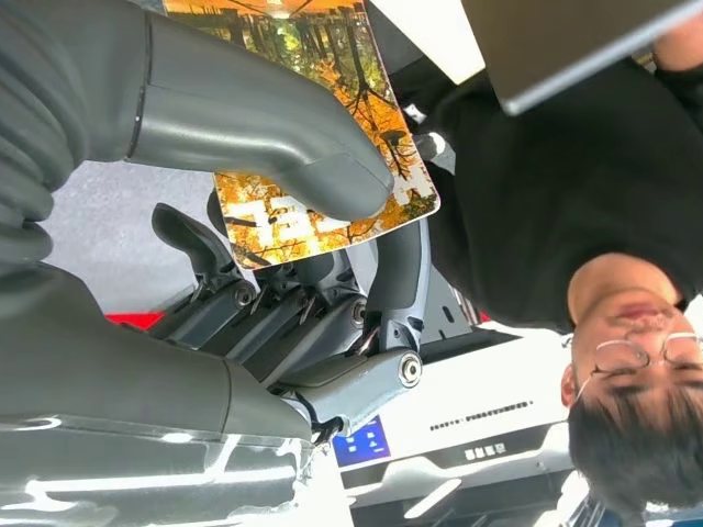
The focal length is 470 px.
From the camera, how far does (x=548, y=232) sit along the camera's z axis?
2.181 ft

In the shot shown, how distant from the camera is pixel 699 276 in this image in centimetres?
59.1

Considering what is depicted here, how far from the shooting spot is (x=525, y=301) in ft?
2.305

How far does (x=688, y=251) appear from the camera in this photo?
0.592 metres

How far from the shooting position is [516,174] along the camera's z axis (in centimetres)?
69.6

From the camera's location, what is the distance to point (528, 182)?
26.95 inches

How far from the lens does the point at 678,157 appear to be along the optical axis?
1.978ft

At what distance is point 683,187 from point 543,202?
6.94 inches

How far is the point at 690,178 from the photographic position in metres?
0.597

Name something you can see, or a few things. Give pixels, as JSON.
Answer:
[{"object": "card", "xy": [364, 97]}]

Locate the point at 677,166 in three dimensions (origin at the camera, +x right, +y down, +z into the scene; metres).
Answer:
(0.432, -0.129, 0.602)

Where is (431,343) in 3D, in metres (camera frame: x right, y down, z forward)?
(0.191, 0.190, 1.119)
